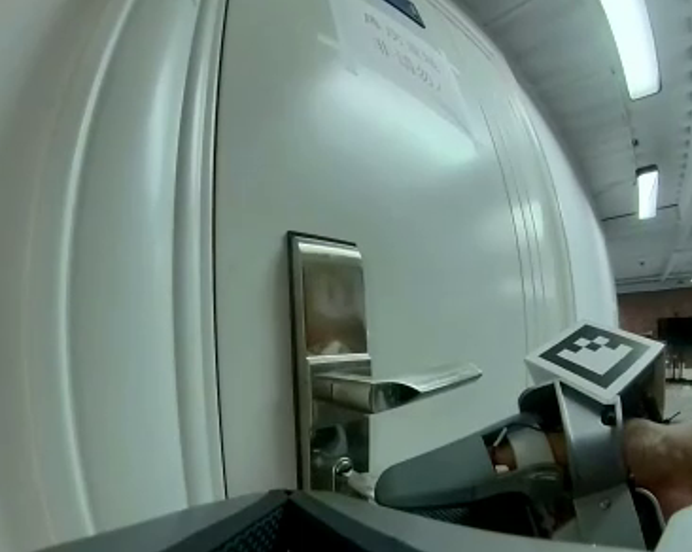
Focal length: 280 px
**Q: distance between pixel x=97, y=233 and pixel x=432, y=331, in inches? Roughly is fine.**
12

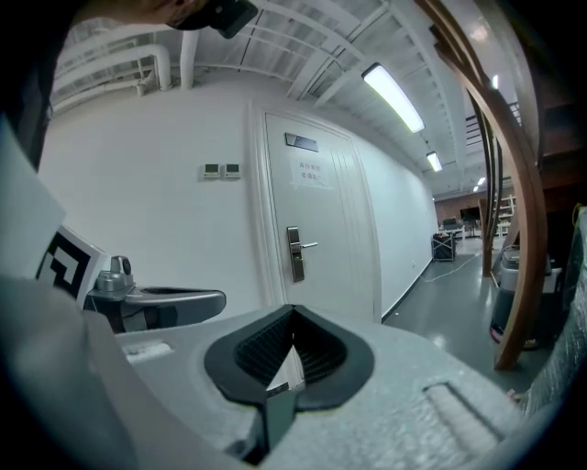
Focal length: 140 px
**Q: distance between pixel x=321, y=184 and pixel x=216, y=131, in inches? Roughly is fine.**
29

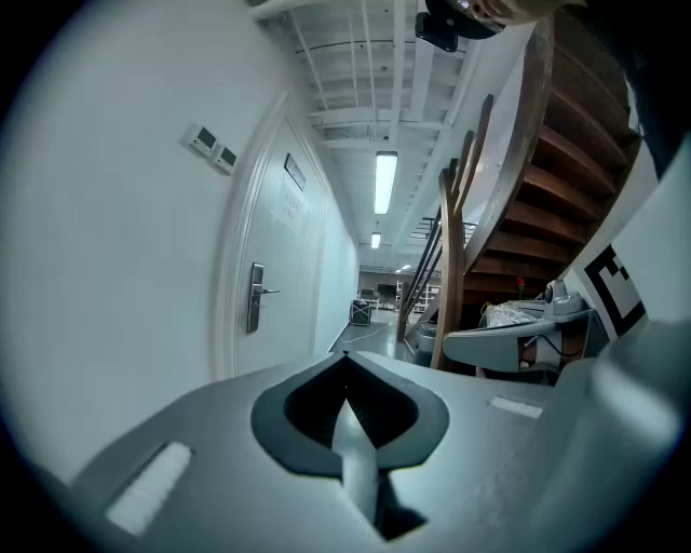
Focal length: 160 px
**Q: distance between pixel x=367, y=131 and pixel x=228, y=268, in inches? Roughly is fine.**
62

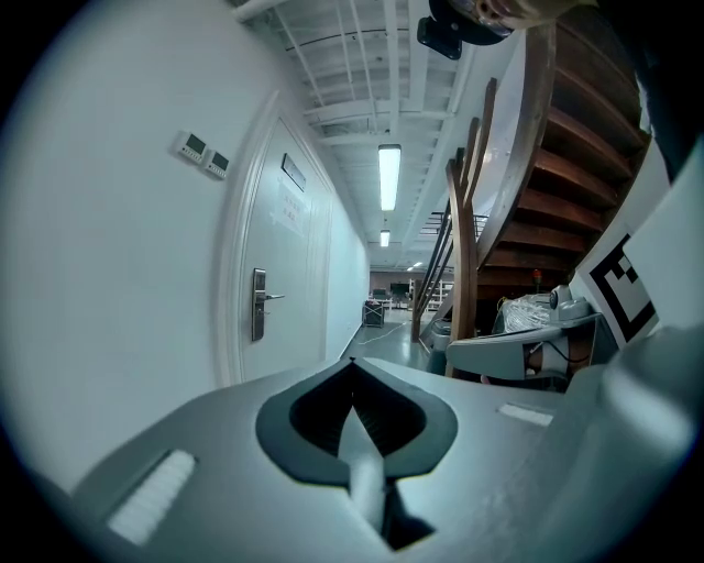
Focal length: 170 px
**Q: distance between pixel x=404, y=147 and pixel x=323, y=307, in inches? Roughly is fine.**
70

